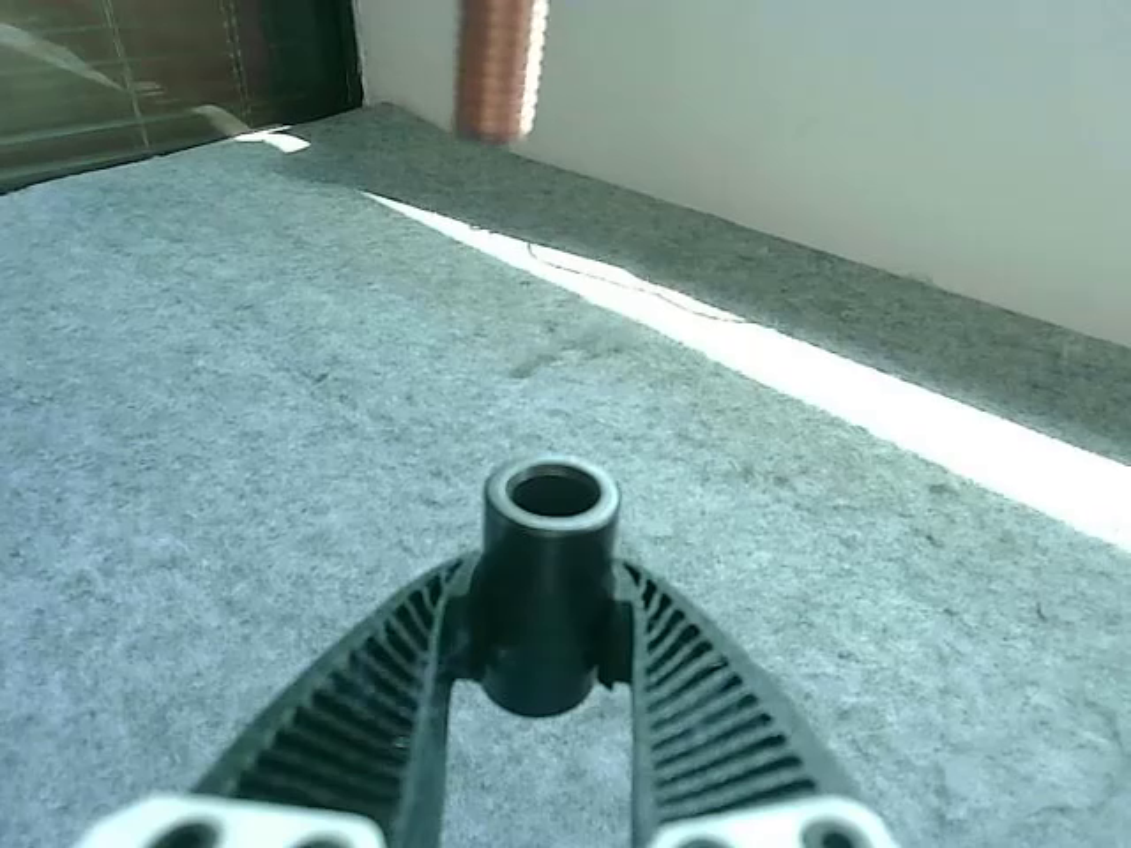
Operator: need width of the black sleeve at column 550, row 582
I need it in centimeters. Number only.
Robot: 2.1
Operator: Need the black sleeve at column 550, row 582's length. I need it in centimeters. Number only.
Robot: 3.9
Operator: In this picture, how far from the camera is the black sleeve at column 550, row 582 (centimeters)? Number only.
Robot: 11.0
